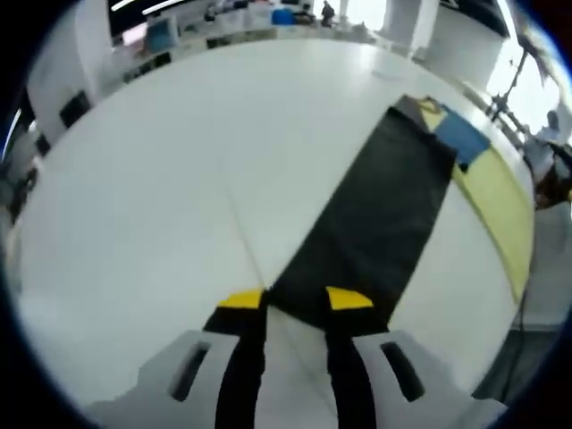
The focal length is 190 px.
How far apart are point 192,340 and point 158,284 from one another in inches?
3.68

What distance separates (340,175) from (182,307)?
0.600 ft

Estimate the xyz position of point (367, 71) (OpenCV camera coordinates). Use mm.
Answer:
(211, -391, 401)

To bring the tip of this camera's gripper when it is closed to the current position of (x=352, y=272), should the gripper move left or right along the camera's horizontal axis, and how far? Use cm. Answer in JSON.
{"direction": "right", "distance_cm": 4.7}

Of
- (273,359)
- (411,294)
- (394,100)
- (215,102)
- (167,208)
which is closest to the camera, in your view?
(273,359)

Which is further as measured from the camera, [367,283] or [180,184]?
[180,184]

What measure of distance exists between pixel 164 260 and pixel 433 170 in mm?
311

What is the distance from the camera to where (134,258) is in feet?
0.41

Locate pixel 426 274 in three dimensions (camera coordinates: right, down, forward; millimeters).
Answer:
(118, 58, 131)

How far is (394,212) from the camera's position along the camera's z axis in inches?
6.27

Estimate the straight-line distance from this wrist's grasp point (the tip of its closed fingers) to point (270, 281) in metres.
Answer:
0.01

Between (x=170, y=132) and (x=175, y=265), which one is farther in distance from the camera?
(x=170, y=132)

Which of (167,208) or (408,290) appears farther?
(167,208)

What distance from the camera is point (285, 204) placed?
16.2cm

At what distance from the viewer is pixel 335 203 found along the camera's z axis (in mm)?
162

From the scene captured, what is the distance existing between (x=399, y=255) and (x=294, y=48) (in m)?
0.71

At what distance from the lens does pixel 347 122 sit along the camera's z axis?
0.23 meters

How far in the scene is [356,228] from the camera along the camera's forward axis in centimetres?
15.0

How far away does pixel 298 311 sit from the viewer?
0.12 metres

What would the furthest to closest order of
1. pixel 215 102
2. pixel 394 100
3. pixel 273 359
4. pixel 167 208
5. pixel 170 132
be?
1. pixel 394 100
2. pixel 215 102
3. pixel 170 132
4. pixel 167 208
5. pixel 273 359

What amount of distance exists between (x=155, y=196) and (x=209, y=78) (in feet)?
1.09

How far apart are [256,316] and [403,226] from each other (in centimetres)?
14.3

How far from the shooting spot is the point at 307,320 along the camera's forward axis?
113 mm

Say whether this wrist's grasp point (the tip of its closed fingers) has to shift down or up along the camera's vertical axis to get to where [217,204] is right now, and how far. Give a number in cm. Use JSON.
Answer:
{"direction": "up", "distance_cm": 5.5}

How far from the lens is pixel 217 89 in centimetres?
28.4

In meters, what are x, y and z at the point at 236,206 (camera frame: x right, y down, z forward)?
(-0.049, -0.003, 0.159)

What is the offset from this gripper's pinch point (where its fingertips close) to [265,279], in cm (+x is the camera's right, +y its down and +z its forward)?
(-1.7, -0.1, 0.5)
